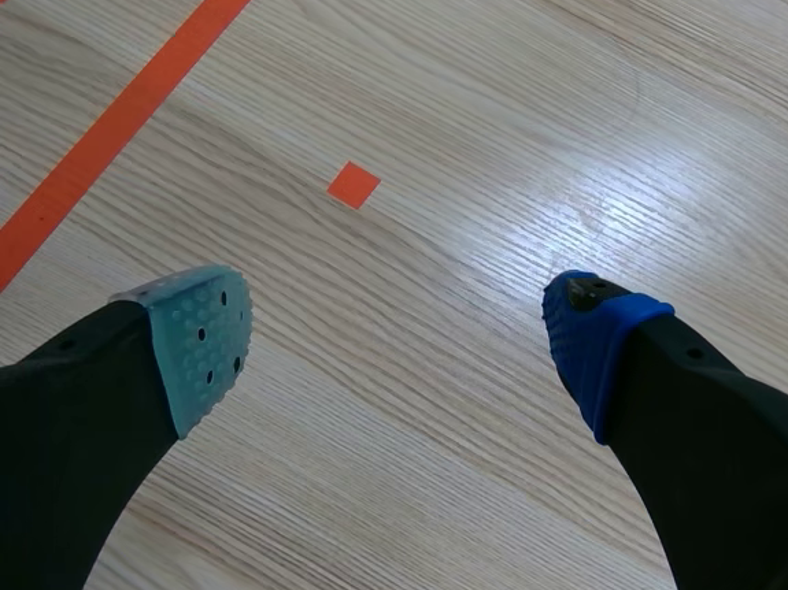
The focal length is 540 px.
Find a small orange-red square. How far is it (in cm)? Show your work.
Pixel: (354, 182)
Edge pixels: (343, 201), (364, 169)
Size in the image = sqrt((364 - 343)^2 + (201 - 169)^2) = 38 px
True size: about 2.0 cm
Depth = focal length * true size / size in the image = 540 * 2.0 / 38 = 28.4 cm
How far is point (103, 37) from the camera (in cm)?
27.7
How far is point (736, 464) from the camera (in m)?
0.074
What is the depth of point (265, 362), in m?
0.247
